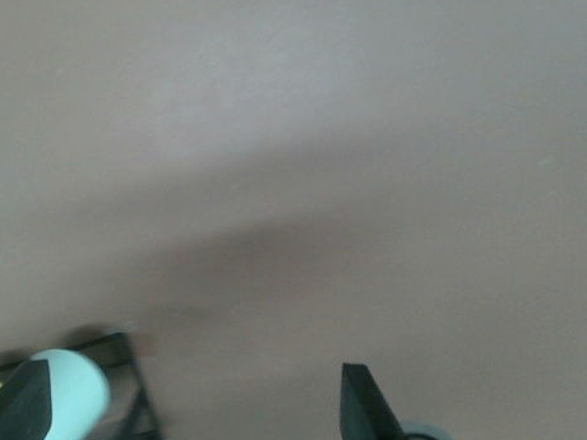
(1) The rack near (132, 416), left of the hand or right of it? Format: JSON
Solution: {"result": "left"}
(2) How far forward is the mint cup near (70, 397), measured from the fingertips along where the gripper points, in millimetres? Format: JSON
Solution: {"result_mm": 199}
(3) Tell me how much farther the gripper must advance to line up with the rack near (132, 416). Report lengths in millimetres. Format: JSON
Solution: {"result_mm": 262}
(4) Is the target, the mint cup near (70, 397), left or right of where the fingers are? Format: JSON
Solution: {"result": "left"}
